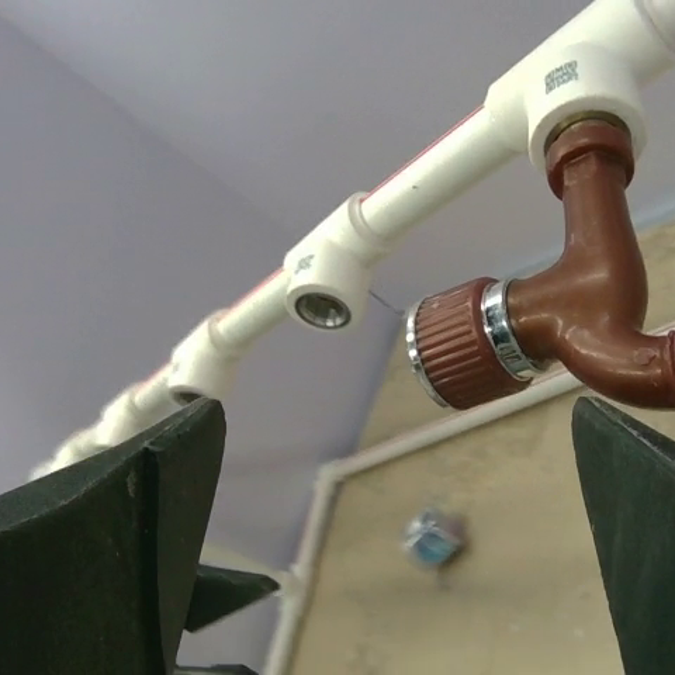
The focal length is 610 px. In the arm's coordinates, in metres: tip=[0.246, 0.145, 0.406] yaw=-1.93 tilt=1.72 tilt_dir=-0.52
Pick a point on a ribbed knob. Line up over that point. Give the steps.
Ribbed knob: at (466, 378)
Where the gripper would land: right of the image
Offset right in the image ≈ 0.006 m (measured parallel to the ground, though from here the point appears left of the landing spot)
Offset up in the image ≈ 0.023 m
Image right, in the arm's axes = (cos(yaw), sin(yaw)) = (cos(-1.93), sin(-1.93)) = (-0.352, -0.936)
Image up, in the arm's axes = (-sin(yaw), cos(yaw)) = (0.936, -0.352)
Move = offset right × image right + offset up × image up = 0.006 × (-0.352, -0.936) + 0.023 × (0.936, -0.352) = (0.019, -0.014) m
Goal = tip + move = (0.246, 0.145) + (0.019, -0.014) = (0.265, 0.131) m
Length of the move = √(0.019² + (-0.014)²) = 0.024 m
Lined up before moving (within 0.02 m)? 0.024 ≥ 0.02, so no
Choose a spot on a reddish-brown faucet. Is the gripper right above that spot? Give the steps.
Reddish-brown faucet: at (570, 310)
Where the gripper would land: right of the image
Offset right in the image ≈ 0.041 m (measured parallel to the ground, though from here the point appears left of the landing spot)
Offset up in the image ≈ 0.023 m
Image right, in the arm's axes = (cos(yaw), sin(yaw)) = (cos(-1.93), sin(-1.93)) = (-0.352, -0.936)
Image up, in the arm's axes = (-sin(yaw), cos(yaw)) = (0.936, -0.352)
Move = offset right × image right + offset up × image up = 0.041 × (-0.352, -0.936) + 0.023 × (0.936, -0.352) = (0.007, -0.046) m
Goal = tip + move = (0.246, 0.145) + (0.007, -0.046) = (0.253, 0.099) m
Length of the move = √(0.007² + (-0.046)²) = 0.047 m
Lined up (within 0.02 m)? 0.047 ≥ 0.02, so no
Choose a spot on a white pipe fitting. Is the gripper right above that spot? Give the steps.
White pipe fitting: at (329, 260)
Where the gripper would land: right of the image
Offset right in the image ≈ -0.054 m
Offset up in the image ≈ 0.142 m
Image right, in the arm's axes = (cos(yaw), sin(yaw)) = (cos(-1.93), sin(-1.93)) = (-0.352, -0.936)
Image up, in the arm's axes = (-sin(yaw), cos(yaw)) = (0.936, -0.352)
Move = offset right × image right + offset up × image up = -0.054 × (-0.352, -0.936) + 0.142 × (0.936, -0.352) = (0.152, 0.001) m
Goal = tip + move = (0.246, 0.145) + (0.152, 0.001) = (0.398, 0.146) m
Length of the move = √(0.152² + 0.001²) = 0.152 m
Lined up (within 0.02 m)? 0.152 ≥ 0.02, so no
